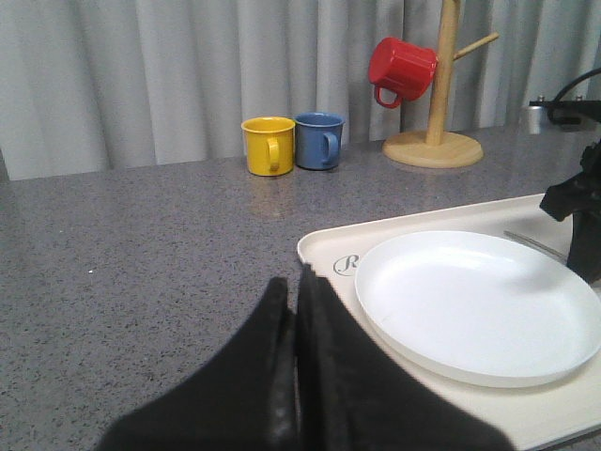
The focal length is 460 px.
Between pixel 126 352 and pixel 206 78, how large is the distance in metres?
0.45

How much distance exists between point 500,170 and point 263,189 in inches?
13.04

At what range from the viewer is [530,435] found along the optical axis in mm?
268

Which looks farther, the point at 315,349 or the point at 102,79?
the point at 102,79

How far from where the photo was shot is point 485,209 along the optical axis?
1.711 feet

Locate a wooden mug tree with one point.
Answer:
[434, 132]

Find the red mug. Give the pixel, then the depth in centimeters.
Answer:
(403, 69), 62.1 centimeters

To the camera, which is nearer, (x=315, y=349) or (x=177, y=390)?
(x=177, y=390)

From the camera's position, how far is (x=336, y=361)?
0.08 metres

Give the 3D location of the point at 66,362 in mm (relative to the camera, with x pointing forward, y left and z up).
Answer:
(328, 166, -111)

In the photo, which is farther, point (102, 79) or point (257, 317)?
point (102, 79)

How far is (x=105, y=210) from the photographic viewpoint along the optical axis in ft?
1.81

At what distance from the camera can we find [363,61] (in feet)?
2.42

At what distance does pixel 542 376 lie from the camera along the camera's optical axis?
290 millimetres

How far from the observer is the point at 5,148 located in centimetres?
62.2

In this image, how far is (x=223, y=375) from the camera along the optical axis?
7.1cm

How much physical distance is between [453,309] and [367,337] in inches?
12.12

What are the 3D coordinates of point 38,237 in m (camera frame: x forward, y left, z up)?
(0.495, 0.280, -0.035)

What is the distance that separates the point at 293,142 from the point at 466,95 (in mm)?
363
